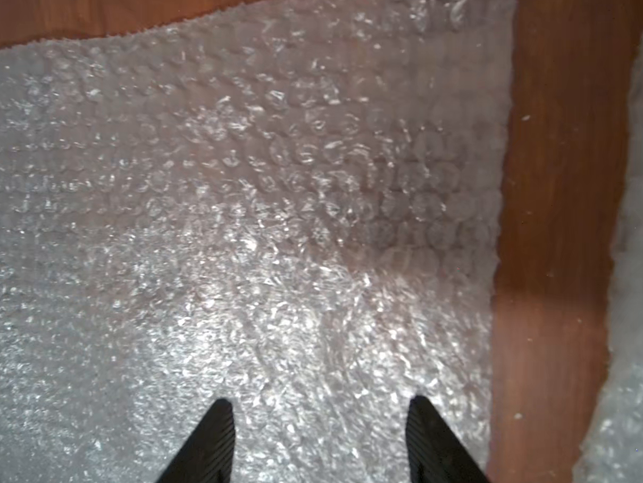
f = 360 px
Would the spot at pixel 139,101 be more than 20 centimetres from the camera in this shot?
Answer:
No.
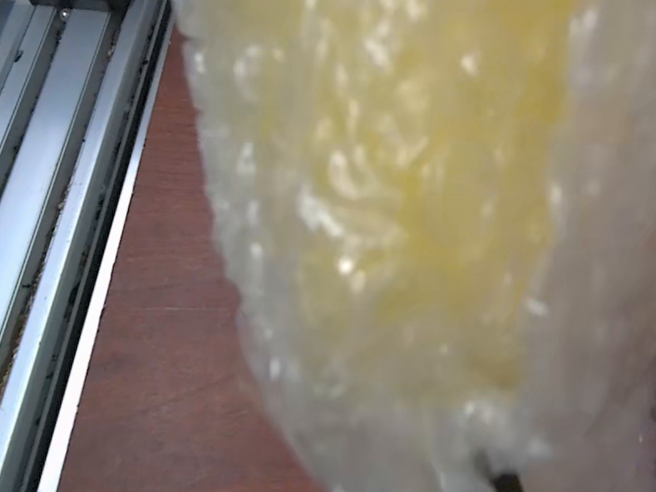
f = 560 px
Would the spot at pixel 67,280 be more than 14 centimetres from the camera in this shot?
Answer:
Yes.
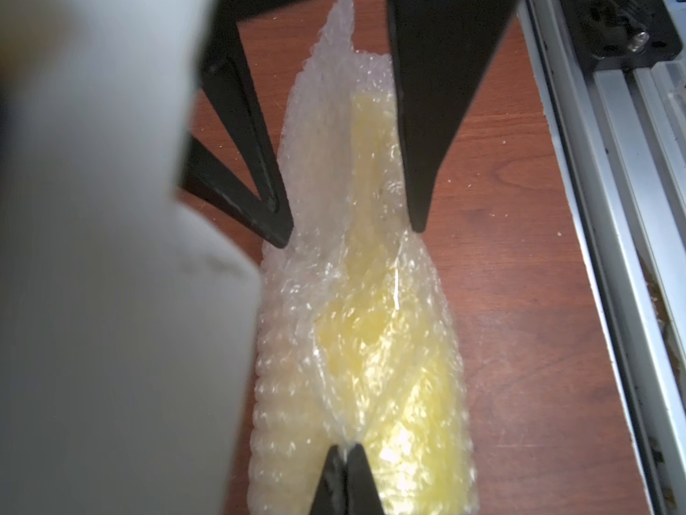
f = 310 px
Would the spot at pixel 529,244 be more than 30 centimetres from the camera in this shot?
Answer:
No.
